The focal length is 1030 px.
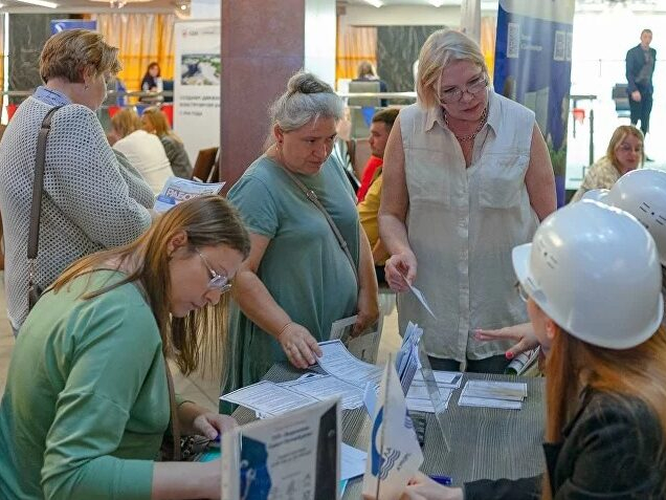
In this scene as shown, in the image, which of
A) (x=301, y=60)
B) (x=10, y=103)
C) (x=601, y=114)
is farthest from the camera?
(x=10, y=103)

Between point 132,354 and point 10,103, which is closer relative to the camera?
point 132,354

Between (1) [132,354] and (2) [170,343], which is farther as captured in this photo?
(2) [170,343]

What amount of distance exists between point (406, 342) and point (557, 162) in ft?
8.27

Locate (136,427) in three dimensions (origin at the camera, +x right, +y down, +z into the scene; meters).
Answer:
(-0.34, 0.31, 1.78)

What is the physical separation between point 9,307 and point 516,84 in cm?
216

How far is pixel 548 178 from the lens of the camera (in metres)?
2.77

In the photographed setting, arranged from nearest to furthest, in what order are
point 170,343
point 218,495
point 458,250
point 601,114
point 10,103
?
point 218,495 → point 170,343 → point 458,250 → point 601,114 → point 10,103

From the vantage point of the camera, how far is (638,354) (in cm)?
142

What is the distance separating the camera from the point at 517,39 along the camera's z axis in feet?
13.1

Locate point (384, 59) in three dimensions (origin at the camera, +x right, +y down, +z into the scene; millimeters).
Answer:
(1105, -4060, 21854)

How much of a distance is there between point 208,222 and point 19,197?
48.0 inches

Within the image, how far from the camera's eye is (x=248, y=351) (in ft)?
8.72

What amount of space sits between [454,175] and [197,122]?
25.7ft

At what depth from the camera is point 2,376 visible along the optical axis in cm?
513

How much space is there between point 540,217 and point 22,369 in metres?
1.54

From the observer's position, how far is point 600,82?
1515cm

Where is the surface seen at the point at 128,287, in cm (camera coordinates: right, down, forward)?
(-35, 6, 175)

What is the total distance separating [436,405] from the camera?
2.15 metres

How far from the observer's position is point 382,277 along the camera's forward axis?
16.4 feet

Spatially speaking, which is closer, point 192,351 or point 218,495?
point 218,495

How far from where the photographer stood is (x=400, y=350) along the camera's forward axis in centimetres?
200

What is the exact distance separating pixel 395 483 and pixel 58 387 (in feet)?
1.92
